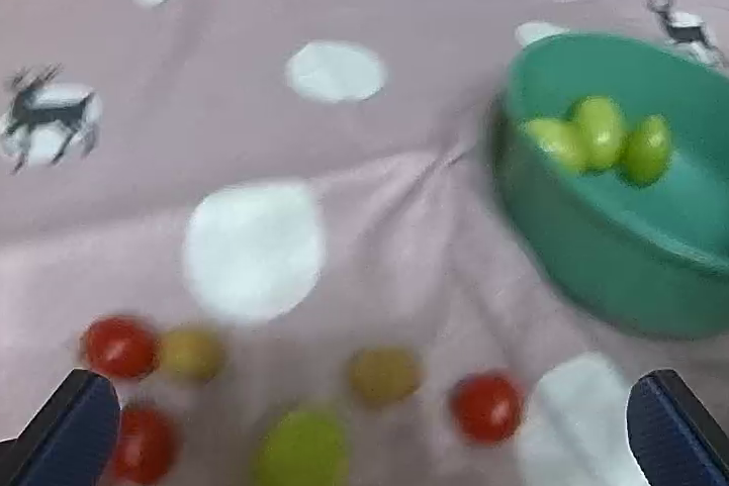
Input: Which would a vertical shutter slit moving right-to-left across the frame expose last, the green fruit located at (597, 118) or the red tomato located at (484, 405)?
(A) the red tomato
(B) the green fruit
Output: (A)
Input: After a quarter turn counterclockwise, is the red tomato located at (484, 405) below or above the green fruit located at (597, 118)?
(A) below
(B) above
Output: (A)
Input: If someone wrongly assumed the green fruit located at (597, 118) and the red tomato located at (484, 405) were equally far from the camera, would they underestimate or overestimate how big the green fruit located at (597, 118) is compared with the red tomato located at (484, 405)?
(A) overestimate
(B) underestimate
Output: (B)
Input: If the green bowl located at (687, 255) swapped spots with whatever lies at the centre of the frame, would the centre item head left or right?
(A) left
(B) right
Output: (B)
